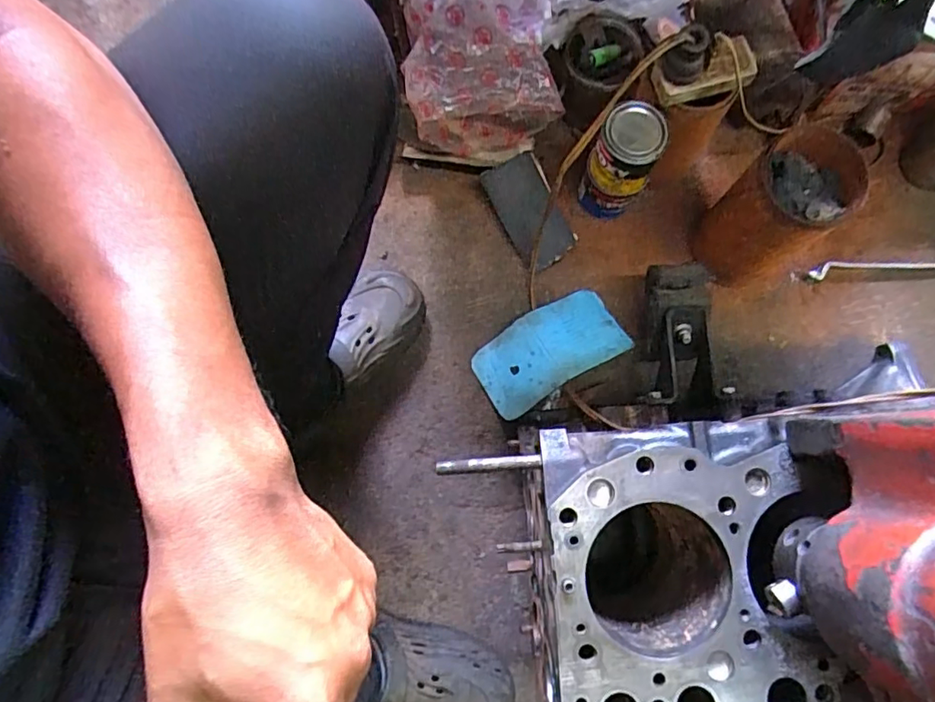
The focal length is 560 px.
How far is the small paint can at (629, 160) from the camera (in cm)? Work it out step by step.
Endpoints: (650, 103), (593, 216)
Physical size ~ 14.6 cm
Size in pixels = sqrt((650 - 593)**2 + (216 - 103)**2) = 127 px
Depth = focal length * physical size / size in pixels = 560 * 14.6 / 127 = 64.4 cm
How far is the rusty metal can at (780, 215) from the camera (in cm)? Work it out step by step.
Endpoints: (708, 273), (854, 143)
Physical size ~ 21.6 cm
Size in pixels = sqrt((854 - 708)**2 + (273 - 143)**2) = 195 px
Depth = focal length * physical size / size in pixels = 560 * 21.6 / 195 = 62.0 cm
